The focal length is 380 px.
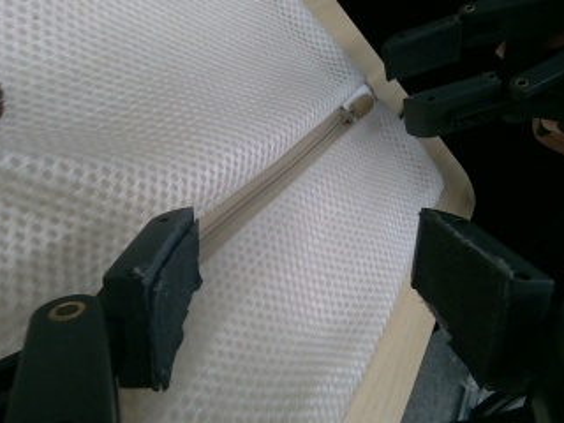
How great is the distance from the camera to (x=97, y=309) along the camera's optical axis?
6.6 cm

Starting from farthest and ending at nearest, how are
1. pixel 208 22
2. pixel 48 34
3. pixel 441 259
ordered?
1. pixel 208 22
2. pixel 48 34
3. pixel 441 259

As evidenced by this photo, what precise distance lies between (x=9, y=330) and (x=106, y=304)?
0.05m

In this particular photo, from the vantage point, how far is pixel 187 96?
0.16 m

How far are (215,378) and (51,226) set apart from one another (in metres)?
0.07

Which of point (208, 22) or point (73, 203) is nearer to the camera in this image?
point (73, 203)

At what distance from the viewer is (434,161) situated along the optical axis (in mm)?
272

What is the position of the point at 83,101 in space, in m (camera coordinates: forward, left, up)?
(0.137, 0.072, 0.040)

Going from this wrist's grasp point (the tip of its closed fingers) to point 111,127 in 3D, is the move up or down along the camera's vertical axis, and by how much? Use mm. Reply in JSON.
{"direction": "up", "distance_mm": 38}

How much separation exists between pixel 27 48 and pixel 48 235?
70 mm

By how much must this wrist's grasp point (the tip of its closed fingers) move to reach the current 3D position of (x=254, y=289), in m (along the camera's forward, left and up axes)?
(0.040, 0.018, -0.024)

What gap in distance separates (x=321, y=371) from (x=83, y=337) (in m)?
0.12

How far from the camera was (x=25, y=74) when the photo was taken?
12.8cm

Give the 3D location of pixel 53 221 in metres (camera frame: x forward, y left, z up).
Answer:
(0.114, 0.069, -0.003)

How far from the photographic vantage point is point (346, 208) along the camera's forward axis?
0.20 meters

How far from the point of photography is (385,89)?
0.27 metres

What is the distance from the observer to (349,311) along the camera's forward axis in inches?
7.04

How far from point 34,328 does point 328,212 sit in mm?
147

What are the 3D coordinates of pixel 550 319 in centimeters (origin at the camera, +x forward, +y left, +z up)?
(6.8, -4.7, -1.9)

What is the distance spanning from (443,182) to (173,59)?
0.640 feet

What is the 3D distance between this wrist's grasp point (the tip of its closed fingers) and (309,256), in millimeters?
63

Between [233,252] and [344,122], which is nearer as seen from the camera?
[233,252]

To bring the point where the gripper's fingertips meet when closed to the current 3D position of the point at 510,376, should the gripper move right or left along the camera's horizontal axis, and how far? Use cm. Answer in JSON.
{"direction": "right", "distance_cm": 3.5}

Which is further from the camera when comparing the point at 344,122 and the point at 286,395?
the point at 344,122

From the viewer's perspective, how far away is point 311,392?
15.4 centimetres

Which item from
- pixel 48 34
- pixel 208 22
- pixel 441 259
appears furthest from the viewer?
pixel 208 22

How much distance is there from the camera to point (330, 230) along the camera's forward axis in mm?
190
